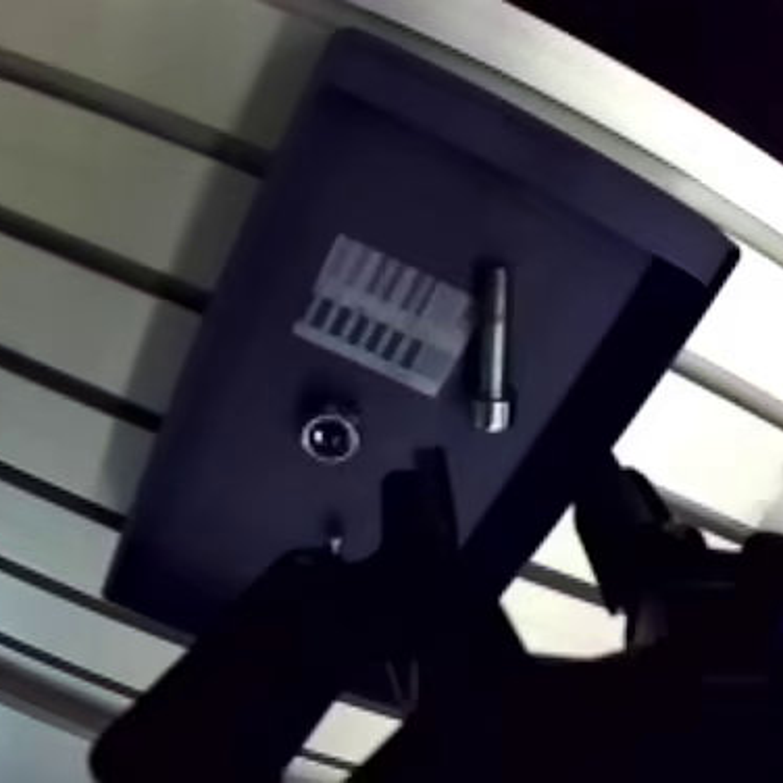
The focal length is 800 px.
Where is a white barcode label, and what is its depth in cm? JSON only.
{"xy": [390, 319], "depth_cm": 24.3}
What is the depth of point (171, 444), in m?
0.26
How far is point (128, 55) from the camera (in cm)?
21.3
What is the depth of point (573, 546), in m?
0.29
